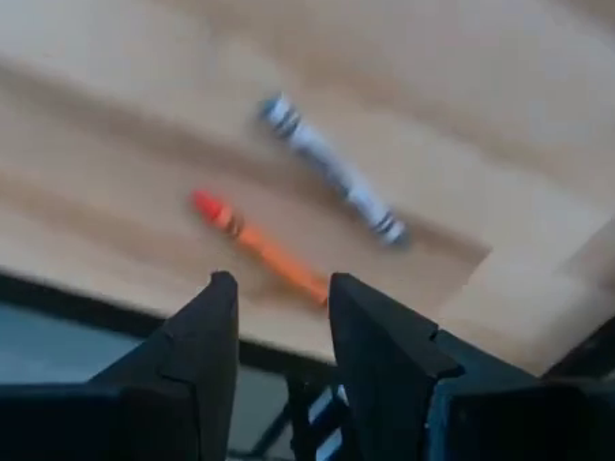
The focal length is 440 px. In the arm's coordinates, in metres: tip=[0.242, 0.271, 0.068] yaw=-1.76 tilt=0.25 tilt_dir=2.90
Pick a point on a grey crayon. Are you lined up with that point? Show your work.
Grey crayon: pixel (334, 173)
Spot straight below the gripper: (279, 151)
Gap right in the image ≈ 0.022 m
Gap up in the image ≈ -0.010 m
Image right, in the arm's axes = (cos(yaw), sin(yaw)) = (cos(-1.76), sin(-1.76)) = (-0.188, -0.982)
Image up, in the arm's axes = (-sin(yaw), cos(yaw)) = (0.982, -0.188)
Move = gap right × image right + gap up × image up = 0.022 × (-0.188, -0.982) + (-0.010) × (0.982, -0.188) = (-0.014, -0.020) m
Goal = tip + move = (0.242, 0.271) + (-0.014, -0.020) = (0.228, 0.251) m
Length of the move = √((-0.014)² + (-0.020)²) = 0.024 m
Lined up (within 0.02 m)? 0.024 ≥ 0.02, so no
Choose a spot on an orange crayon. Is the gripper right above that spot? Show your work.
Orange crayon: pixel (261, 248)
Spot straight below the gripper: (279, 151)
Gap right in the image ≈ -0.006 m
Gap up in the image ≈ -0.047 m
Image right, in the arm's axes = (cos(yaw), sin(yaw)) = (cos(-1.76), sin(-1.76)) = (-0.188, -0.982)
Image up, in the arm's axes = (-sin(yaw), cos(yaw)) = (0.982, -0.188)
Move = gap right × image right + gap up × image up = -0.006 × (-0.188, -0.982) + (-0.047) × (0.982, -0.188) = (-0.045, 0.015) m
Goal = tip + move = (0.242, 0.271) + (-0.045, 0.015) = (0.197, 0.286) m
Length of the move = √((-0.045)² + 0.015²) = 0.047 m
Lined up (within 0.02 m)? 0.047 ≥ 0.02, so no
